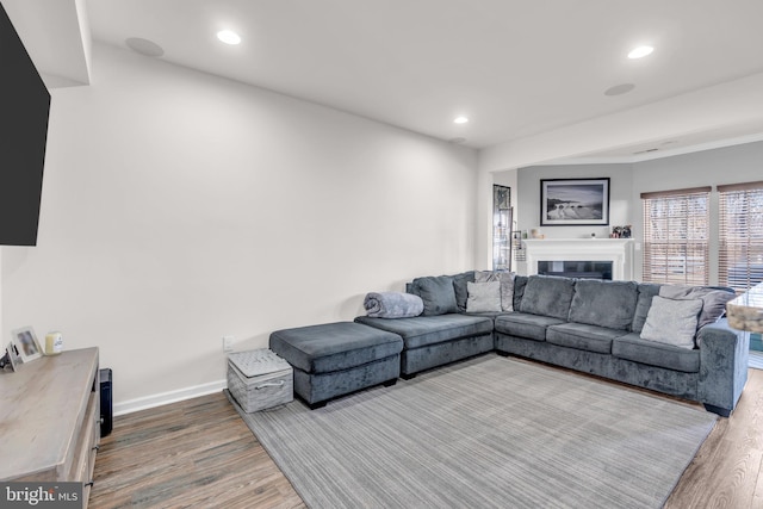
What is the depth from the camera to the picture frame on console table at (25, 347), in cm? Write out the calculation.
Opposite edges: (20, 328), (33, 360)
Real size across the line of sight ≈ 19.4 cm
Size in the image = √((33 − 20)² + (360 − 328)²) = 35 px
Focal length ≈ 360 px
Depth = focal length × real size / size in the image = 360 × 19.4 / 35 = 199.5 cm
